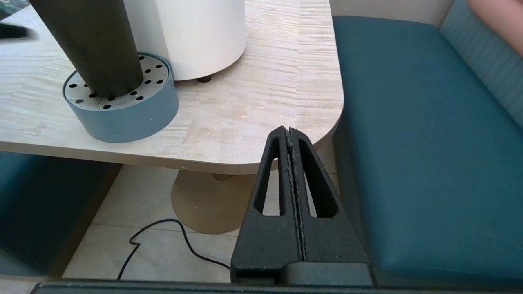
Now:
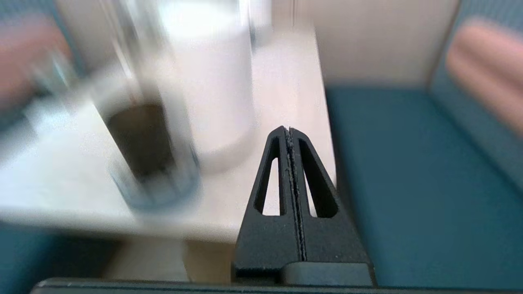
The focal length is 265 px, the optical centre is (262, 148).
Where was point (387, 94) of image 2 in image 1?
[395, 33]
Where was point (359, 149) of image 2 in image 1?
[361, 90]
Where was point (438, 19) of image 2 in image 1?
out of view
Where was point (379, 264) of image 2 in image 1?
[377, 208]
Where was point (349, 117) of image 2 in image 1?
[351, 55]
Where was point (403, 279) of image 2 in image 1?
[402, 222]
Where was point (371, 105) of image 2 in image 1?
[376, 44]
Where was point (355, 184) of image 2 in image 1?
[355, 126]
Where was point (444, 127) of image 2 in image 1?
[455, 69]
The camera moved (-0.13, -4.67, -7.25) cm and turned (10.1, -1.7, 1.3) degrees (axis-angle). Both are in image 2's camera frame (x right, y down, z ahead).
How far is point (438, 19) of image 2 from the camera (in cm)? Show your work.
Same point in image 1: out of view, so can't triangulate
Depth by eye ~ 109.2 cm
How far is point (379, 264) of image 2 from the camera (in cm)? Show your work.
Same point in image 1: (377, 208)
Lens distortion: small
With the camera's turn undone = (377, 208) rotated by (-10.1, 1.7, -1.3) degrees = (395, 258)
Parallax in x = 395 - 379 = 16 px
Pixels from centre = 395 - 262 = 133 px
Depth = (focal length * move right - pixels from centre * move ahead) / parallax = (265 * (-0.13) - 133 * (-7.25)) / 16 = (-34.45 - (-964.25)) / 16 = 929.8 / 16 = 58.1 cm
